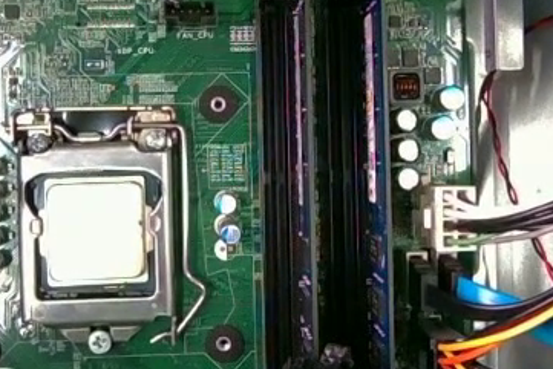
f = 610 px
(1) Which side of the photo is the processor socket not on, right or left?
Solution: right
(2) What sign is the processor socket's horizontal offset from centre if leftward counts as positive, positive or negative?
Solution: positive
